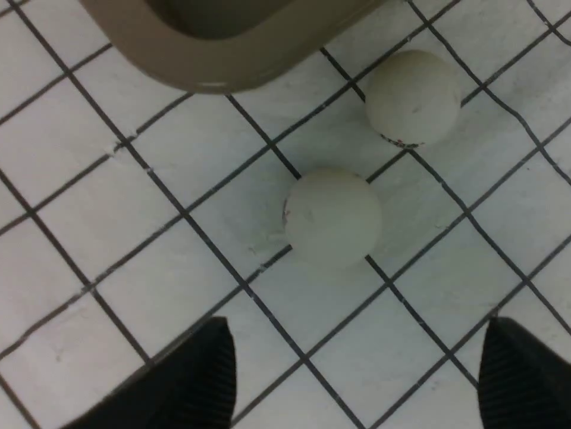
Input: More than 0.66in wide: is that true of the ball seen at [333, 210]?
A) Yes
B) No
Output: A
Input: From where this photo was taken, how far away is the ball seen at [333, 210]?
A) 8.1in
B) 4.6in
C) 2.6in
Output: A
